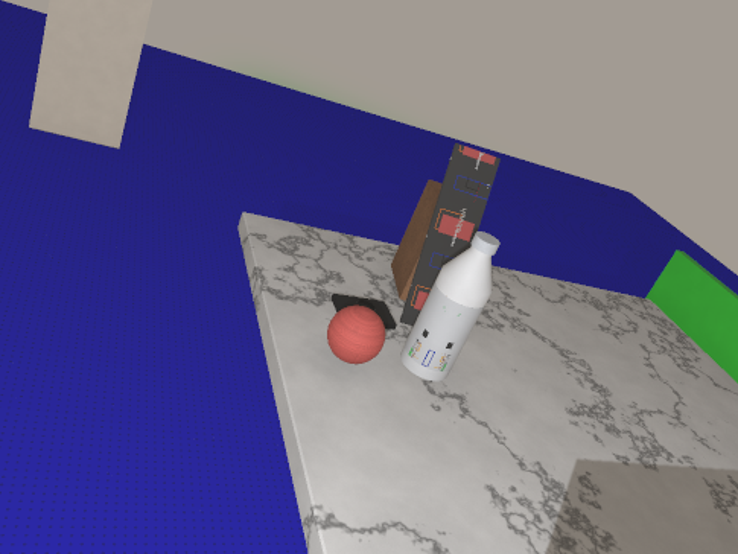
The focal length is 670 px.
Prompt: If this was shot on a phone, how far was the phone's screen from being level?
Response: 64°.

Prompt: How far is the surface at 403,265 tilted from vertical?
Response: 0°.

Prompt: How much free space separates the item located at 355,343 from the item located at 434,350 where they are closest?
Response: 0.043 m.

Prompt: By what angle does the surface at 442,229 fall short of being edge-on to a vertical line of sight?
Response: 22°.

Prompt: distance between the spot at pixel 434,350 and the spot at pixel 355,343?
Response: 0.105 m.

